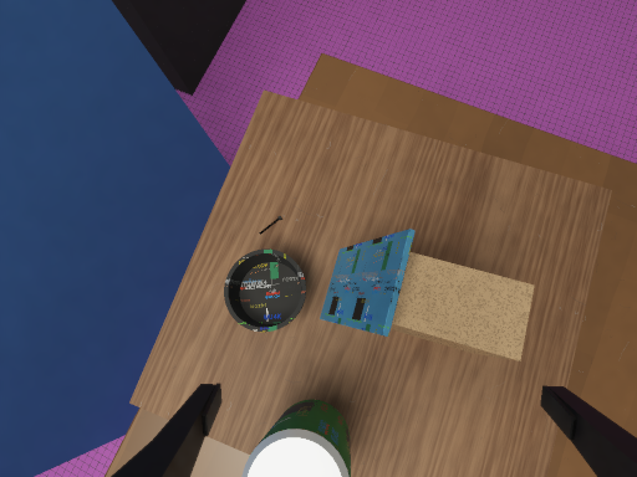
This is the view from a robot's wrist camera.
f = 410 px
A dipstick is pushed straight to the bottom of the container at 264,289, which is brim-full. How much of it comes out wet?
1.0 inches
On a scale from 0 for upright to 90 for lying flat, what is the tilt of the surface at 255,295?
90°
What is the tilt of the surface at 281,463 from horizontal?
0°
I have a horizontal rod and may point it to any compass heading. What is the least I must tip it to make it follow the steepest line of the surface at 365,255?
69°
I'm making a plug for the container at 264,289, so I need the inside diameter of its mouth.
2.5 inches
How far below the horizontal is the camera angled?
76°
